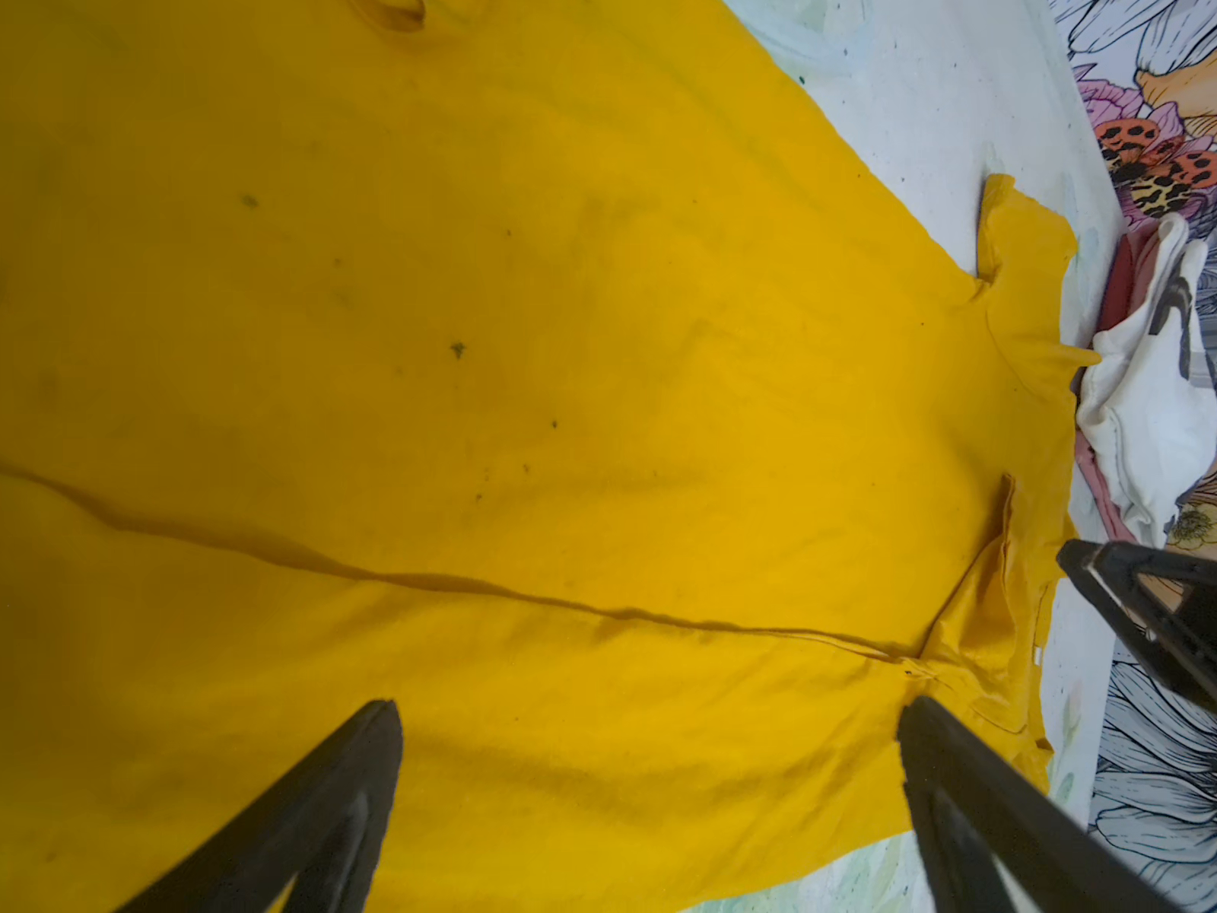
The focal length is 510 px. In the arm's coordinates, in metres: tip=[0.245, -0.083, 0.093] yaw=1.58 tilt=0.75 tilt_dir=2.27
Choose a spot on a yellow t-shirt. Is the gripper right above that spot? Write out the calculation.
Yellow t-shirt: at (475, 385)
Going straight down, the gripper lands at: (501, 615)
Gap right in the image ≈ -0.005 m
Gap up in the image ≈ 0.065 m
Image right, in the arm's axes = (cos(yaw), sin(yaw)) = (cos(1.58), sin(1.58)) = (-0.009, 1.000)
Image up, in the arm's axes = (-sin(yaw), cos(yaw)) = (-1.000, -0.009)
Move = gap right × image right + gap up × image up = -0.005 × (-0.009, 1.000) + 0.065 × (-1.000, -0.009) = (-0.065, -0.006) m
New position = tip + move = (0.245, -0.083) + (-0.065, -0.006) = (0.180, -0.089) m
Length of the move = √((-0.065)² + (-0.006)²) = 0.065 m
Lined up (within 0.02 m)? 0.065 ≥ 0.02, so no
